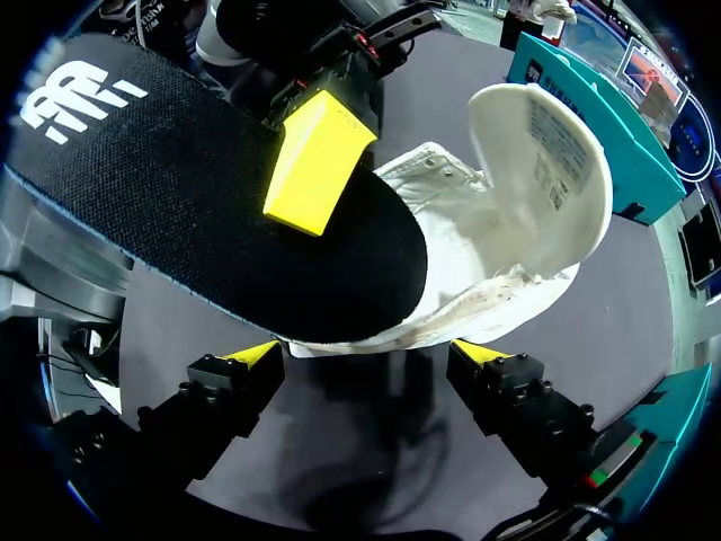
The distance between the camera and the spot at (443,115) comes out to 11 inches.
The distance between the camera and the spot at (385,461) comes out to 6 inches.
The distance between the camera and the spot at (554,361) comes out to 7 inches.
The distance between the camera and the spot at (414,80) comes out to 13 inches.
